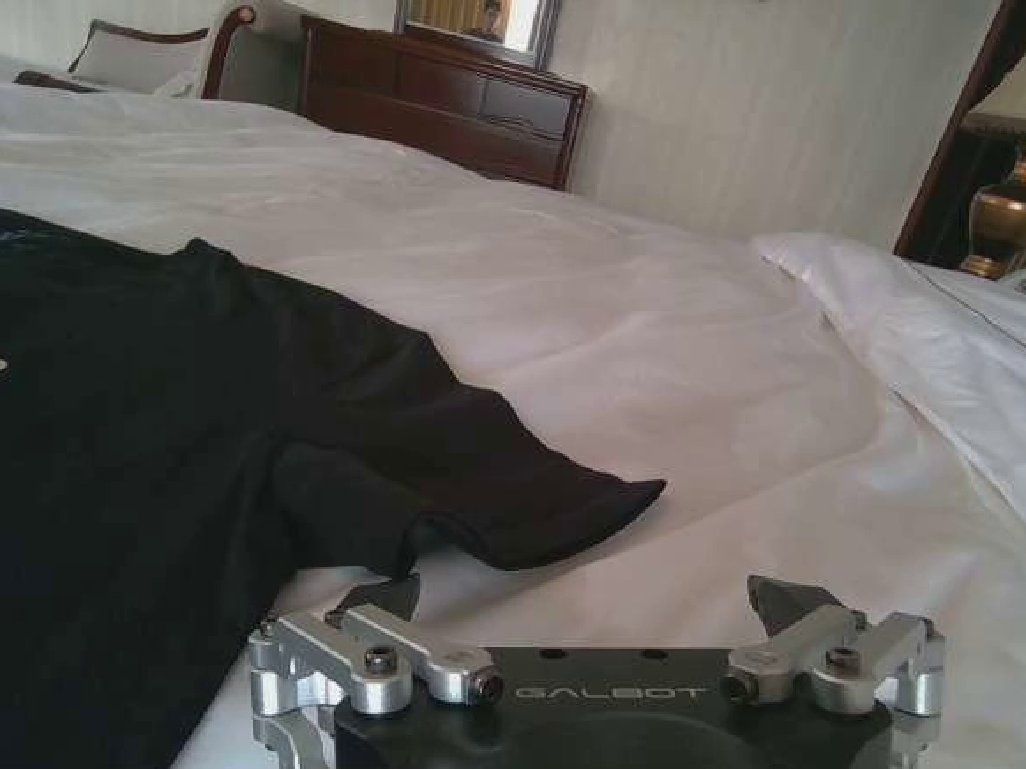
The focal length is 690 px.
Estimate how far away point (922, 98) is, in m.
3.025
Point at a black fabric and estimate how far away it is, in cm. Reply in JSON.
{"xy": [218, 428], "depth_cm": 30.0}
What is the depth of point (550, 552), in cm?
27.5
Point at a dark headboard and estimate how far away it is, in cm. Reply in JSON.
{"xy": [504, 119], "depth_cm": 279.3}
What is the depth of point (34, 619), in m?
0.194
